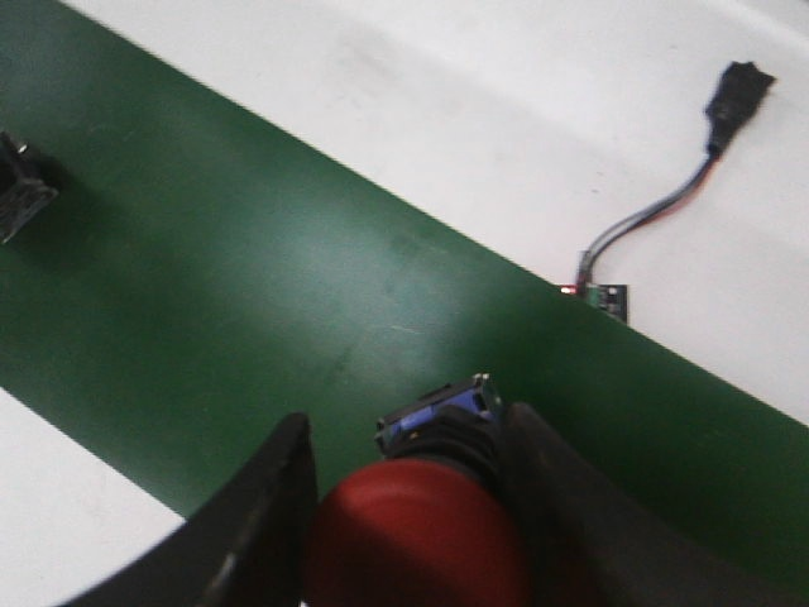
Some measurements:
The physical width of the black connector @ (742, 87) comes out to 1.8 cm.
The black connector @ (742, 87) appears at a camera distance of 27.3 cm.
